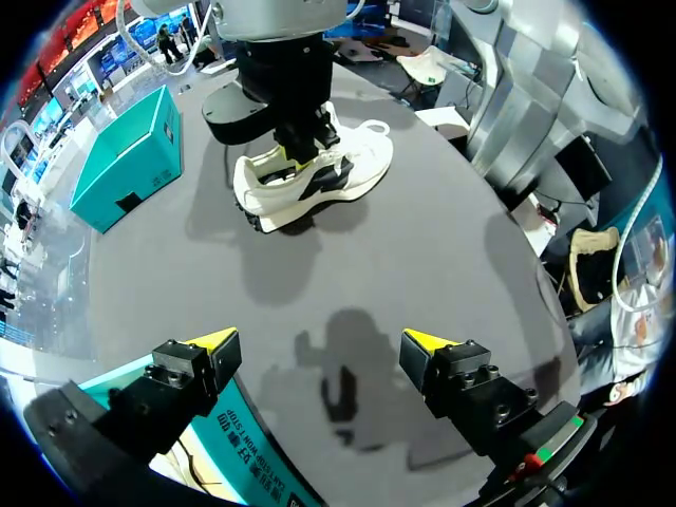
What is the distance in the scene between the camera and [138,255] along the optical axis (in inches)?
13.31

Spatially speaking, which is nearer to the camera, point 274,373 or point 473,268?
point 274,373

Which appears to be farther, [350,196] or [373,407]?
[350,196]

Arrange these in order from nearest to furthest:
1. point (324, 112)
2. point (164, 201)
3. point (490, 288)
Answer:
point (324, 112)
point (490, 288)
point (164, 201)

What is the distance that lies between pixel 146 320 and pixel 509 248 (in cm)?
70.9

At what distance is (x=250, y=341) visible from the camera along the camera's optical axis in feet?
0.95

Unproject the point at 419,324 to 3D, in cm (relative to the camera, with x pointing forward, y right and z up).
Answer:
(29.7, 13.1, -10.7)

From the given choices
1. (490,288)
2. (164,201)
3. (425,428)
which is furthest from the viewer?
(164,201)

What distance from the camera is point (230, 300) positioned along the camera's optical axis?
31.2cm

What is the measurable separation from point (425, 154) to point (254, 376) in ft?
1.73

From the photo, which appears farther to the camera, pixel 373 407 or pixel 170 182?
pixel 170 182

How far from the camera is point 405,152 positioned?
16.80 inches

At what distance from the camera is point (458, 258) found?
0.34 metres

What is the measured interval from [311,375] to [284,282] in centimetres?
14.0

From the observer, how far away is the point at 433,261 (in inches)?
13.17

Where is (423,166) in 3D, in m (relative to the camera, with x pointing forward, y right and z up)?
(0.412, 0.192, 0.178)

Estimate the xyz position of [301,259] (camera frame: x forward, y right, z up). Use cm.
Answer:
(33.7, -4.4, -1.1)

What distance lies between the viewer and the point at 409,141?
0.44m

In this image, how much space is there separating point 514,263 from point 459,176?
0.22 meters

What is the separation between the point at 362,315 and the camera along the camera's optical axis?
0.30 metres

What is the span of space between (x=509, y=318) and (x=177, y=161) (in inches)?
30.38

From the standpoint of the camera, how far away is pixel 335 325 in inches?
11.80

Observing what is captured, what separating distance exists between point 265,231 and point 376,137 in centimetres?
25.3
